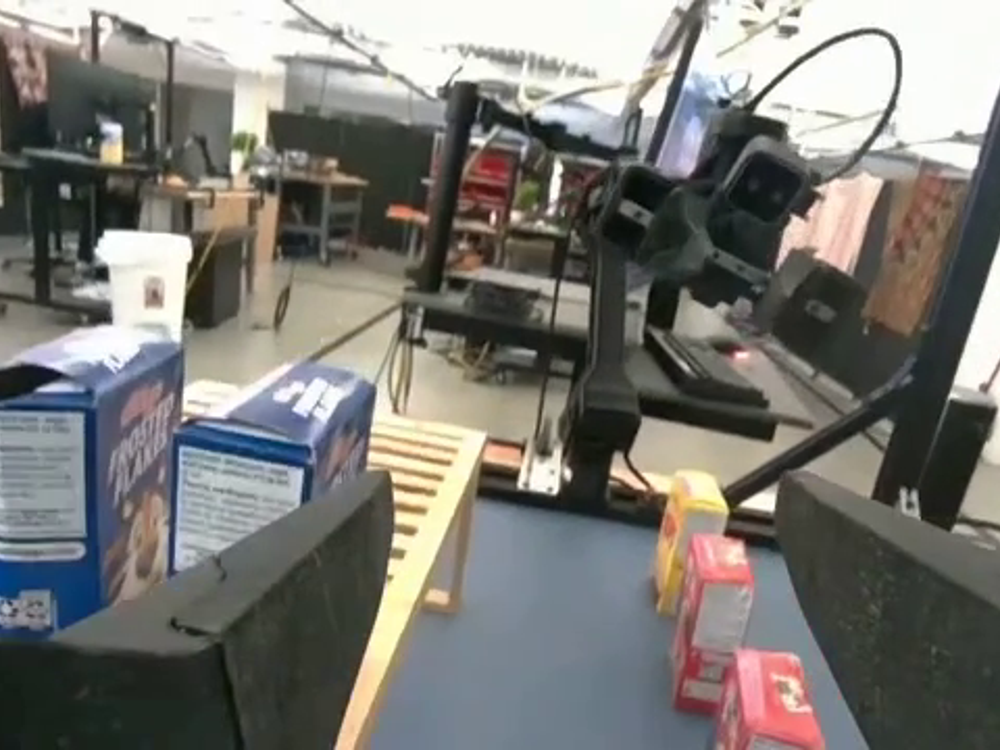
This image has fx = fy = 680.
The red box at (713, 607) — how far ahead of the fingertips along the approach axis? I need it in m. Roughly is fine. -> 0.32 meters
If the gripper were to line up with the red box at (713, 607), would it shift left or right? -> right
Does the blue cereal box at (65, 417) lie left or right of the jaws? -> left
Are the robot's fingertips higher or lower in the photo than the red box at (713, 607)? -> higher
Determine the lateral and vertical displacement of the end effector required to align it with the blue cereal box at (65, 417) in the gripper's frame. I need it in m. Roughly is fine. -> left: 0.15 meters, down: 0.02 meters
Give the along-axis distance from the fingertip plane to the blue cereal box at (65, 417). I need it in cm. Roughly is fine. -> 9 centimeters
